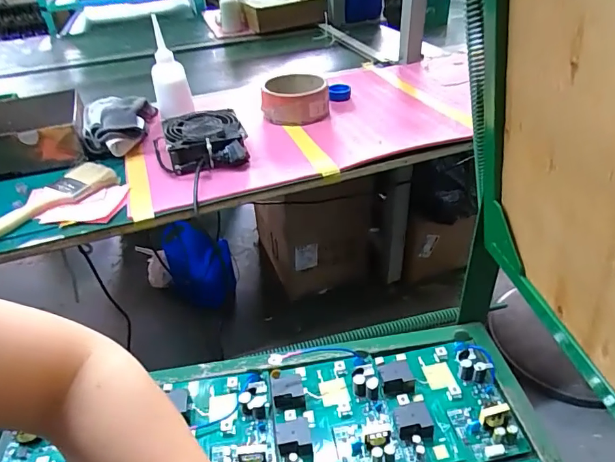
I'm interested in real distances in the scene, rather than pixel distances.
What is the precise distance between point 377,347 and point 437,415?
97 mm

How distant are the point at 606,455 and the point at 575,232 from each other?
3.377ft

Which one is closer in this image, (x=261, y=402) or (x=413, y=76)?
(x=261, y=402)

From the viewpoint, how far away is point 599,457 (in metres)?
1.022

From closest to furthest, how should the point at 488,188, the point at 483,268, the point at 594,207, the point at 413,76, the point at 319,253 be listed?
the point at 594,207, the point at 488,188, the point at 483,268, the point at 413,76, the point at 319,253

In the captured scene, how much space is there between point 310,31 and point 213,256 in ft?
2.297

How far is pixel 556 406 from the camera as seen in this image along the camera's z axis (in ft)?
3.674

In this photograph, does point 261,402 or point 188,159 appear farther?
point 188,159

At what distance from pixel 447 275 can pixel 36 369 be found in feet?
4.318

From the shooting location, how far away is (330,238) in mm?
1419

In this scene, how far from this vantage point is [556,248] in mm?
327

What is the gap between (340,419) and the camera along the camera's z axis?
0.437 meters

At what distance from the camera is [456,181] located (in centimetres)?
123.5

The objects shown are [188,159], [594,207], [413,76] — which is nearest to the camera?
[594,207]

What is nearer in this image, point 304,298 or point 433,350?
point 433,350

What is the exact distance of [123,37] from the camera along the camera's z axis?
1.341 m

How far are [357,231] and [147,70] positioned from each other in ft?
2.494

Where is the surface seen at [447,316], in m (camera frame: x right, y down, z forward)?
(0.176, 0.107, 0.550)

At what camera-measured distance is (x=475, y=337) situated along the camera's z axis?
501mm

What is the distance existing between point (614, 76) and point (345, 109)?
64.4cm

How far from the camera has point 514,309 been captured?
50.60 inches

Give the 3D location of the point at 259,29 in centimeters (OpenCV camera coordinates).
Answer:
(-13.4, -56.8, 126.2)

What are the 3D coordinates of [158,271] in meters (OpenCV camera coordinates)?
(-0.498, 0.136, 1.483)
